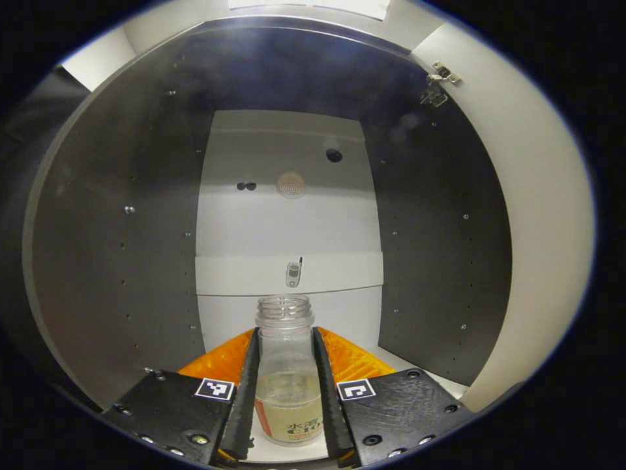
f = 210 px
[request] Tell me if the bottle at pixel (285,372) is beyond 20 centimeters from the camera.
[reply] no
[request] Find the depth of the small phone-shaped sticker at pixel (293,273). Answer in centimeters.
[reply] ~32.4 centimeters
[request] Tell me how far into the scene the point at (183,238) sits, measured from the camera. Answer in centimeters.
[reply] ~24.6 centimeters
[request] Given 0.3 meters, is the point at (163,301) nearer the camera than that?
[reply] yes
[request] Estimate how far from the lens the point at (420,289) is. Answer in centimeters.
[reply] ~26.9 centimeters
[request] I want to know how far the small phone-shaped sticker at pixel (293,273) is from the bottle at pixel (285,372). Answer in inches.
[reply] ~9.2 inches
